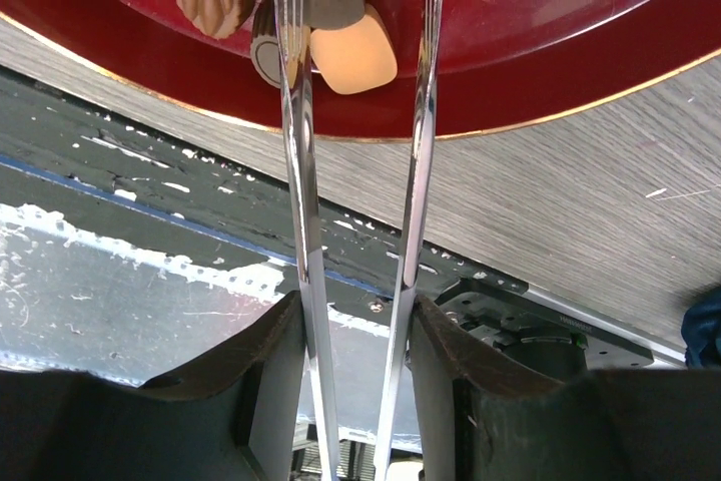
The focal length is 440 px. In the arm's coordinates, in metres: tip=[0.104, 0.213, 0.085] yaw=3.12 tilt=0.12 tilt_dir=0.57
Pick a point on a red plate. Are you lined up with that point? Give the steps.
Red plate: pixel (542, 57)
Spot straight below the gripper: (374, 145)
Offset right in the picture ≈ 0.057 m
Offset up in the picture ≈ 0.051 m
Picture right, in the arm's axes = (cos(yaw), sin(yaw)) = (cos(3.12), sin(3.12)) = (-1.000, 0.022)
Picture up, in the arm's axes = (-sin(yaw), cos(yaw)) = (-0.022, -1.000)
Move = offset right * picture right + offset up * picture up = 0.057 * (-1.000, 0.022) + 0.051 * (-0.022, -1.000) = (-0.058, -0.050) m
New position = tip + move = (0.104, 0.213) + (-0.058, -0.050) = (0.046, 0.163) m
Length of the move = sqrt((-0.058)^2 + (-0.050)^2) = 0.077 m
Lined up (within 0.02 m)? 0.077 >= 0.02, so no
